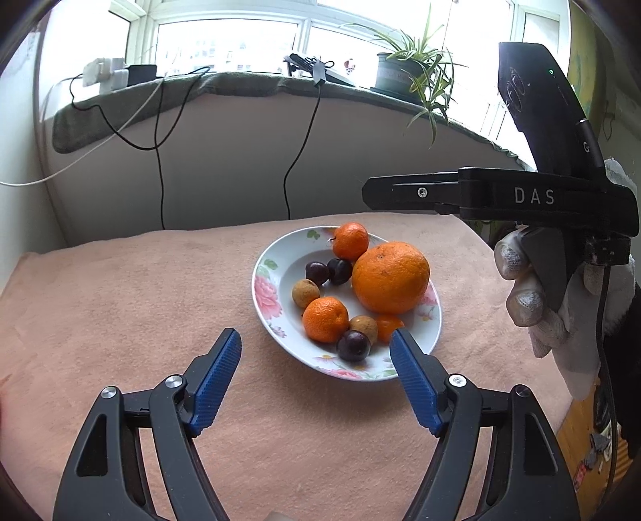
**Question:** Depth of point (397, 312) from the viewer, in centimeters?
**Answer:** Around 20.8 centimeters.

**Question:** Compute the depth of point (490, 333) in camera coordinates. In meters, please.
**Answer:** Around 0.237 meters.

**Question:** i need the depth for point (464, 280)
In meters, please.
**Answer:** Around 0.307 meters.

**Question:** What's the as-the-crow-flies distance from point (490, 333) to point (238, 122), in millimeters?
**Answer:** Around 470 millimeters.

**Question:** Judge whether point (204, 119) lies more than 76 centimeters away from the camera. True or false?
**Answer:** False.

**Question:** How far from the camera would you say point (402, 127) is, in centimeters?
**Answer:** Around 44.3 centimeters.

